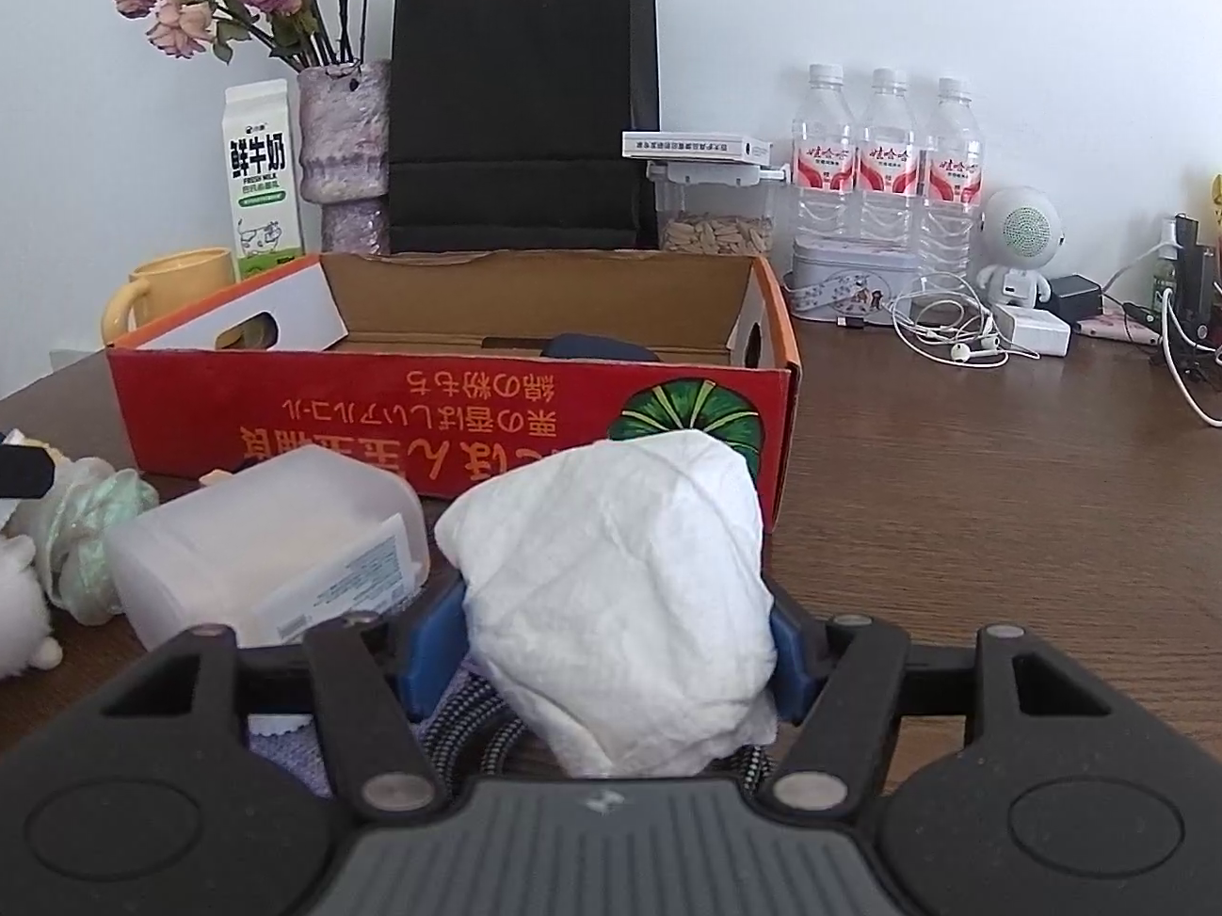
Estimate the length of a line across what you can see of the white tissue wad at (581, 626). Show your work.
Actual size ≈ 5.1 cm
Opposite edges: (476, 661), (759, 570)
Size in the image = √((759 - 476)² + (661 - 570)²) = 297 px
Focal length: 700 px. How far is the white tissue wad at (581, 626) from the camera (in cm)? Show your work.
Depth = focal length × actual size / size in the image = 700 × 5.1 / 297 = 12.0 cm
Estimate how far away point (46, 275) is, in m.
1.009
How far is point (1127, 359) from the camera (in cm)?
49.5
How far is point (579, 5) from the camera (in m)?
0.533
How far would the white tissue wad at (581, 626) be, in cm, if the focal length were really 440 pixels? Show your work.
Depth = focal length × actual size / size in the image = 440 × 5.1 / 297 = 7.6 cm
